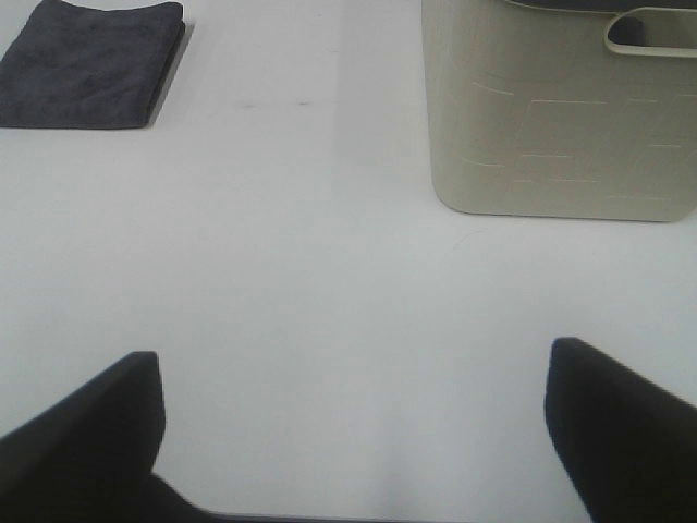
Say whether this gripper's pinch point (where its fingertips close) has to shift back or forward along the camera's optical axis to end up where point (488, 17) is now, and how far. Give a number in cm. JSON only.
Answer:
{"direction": "forward", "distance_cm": 18.4}

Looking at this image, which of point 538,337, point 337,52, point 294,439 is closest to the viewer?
point 294,439

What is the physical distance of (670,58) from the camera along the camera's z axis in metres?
0.310

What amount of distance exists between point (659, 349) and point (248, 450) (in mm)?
290

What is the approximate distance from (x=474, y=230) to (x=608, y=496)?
354 millimetres

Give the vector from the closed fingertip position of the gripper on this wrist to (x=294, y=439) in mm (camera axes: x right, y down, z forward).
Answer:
(-35, 93, 226)

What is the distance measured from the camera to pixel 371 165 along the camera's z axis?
1.580 feet

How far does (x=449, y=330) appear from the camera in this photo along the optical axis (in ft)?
1.285

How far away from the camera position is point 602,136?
0.366 metres

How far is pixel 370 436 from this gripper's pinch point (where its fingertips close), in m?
0.247

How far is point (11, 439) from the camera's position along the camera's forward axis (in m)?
0.081

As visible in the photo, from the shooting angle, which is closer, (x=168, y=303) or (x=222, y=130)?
(x=168, y=303)

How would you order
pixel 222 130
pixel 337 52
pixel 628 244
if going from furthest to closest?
1. pixel 337 52
2. pixel 222 130
3. pixel 628 244

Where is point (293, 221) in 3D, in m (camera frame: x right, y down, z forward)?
(-0.045, -0.017, 0.444)

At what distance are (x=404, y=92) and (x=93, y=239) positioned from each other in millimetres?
313

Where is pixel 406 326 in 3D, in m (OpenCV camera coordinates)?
(0.042, 0.060, 0.393)

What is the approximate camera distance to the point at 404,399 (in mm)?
363

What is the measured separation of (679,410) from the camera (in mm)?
87

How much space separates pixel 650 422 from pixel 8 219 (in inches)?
18.84

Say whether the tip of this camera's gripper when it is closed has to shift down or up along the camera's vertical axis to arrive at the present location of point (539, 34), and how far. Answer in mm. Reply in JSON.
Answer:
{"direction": "up", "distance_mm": 145}

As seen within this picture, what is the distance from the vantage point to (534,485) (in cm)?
33.4

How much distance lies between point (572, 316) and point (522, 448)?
0.107m

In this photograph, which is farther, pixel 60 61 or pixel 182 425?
pixel 60 61

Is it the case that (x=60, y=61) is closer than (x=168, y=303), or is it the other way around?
(x=168, y=303)

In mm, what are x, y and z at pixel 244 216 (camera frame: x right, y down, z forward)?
(-86, -22, 446)

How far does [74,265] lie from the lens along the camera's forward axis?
41.6 centimetres

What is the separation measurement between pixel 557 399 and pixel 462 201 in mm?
336
